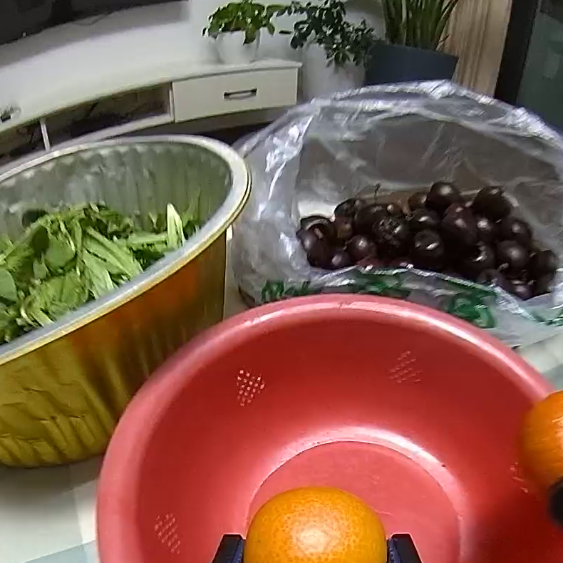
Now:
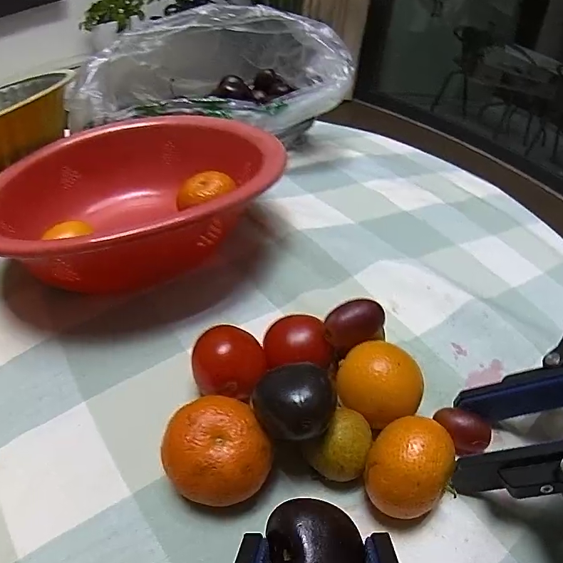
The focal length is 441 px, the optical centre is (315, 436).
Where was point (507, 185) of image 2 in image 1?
out of view
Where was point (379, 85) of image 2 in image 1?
hidden
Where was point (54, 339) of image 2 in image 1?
out of view
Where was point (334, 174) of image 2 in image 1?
out of view
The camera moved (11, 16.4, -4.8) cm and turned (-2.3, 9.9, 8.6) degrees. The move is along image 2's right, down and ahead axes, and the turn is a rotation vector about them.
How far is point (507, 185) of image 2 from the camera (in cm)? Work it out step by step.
Same point in image 1: out of view, so can't triangulate
Depth ≈ 159.7 cm
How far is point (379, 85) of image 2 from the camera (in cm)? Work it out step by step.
Same point in image 1: hidden, so can't triangulate
Depth ≈ 200.2 cm
